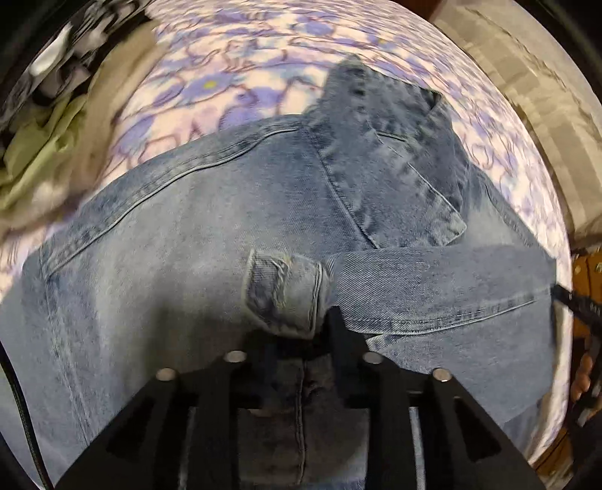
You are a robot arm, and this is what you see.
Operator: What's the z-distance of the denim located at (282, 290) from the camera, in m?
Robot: Around 0.099 m.
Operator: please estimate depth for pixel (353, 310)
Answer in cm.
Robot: Around 11.7 cm.
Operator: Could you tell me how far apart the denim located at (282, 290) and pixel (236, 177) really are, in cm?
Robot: Around 6.3 cm.
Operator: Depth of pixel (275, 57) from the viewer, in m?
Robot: Around 0.151 m.
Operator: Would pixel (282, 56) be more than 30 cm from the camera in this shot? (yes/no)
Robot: No.
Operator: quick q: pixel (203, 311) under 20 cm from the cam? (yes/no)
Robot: Yes.
